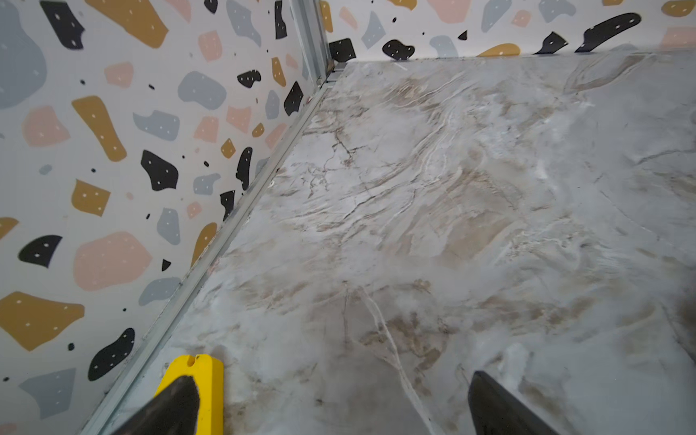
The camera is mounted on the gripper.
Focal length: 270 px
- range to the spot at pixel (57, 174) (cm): 20.5
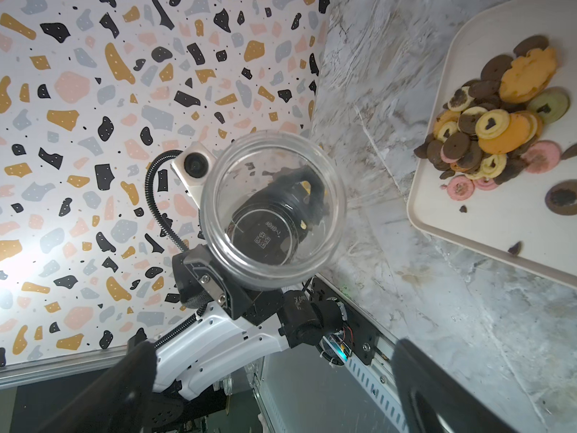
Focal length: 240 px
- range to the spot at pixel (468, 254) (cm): 33.1
